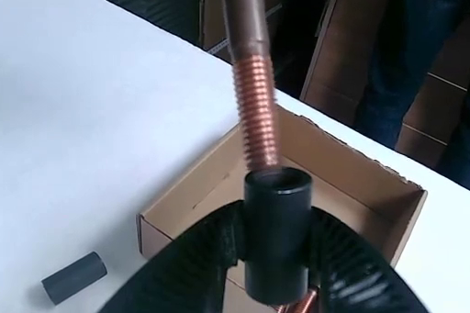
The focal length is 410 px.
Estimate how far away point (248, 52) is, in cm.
9.8
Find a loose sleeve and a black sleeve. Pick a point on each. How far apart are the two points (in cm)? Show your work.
Loose sleeve: at (73, 276), depth ~ 26.1 cm
Black sleeve: at (277, 210), depth ~ 12.3 cm
Offset across the image ~ 14.5 cm
Depth offset = 26.1 - 12.3 = 13.8 cm
Total distance = sqrt(offset across the image**2 + depth offset**2) = sqrt(14.5**2 + 13.8**2) = 20.0 cm
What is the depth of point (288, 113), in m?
0.358
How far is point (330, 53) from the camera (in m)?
1.296
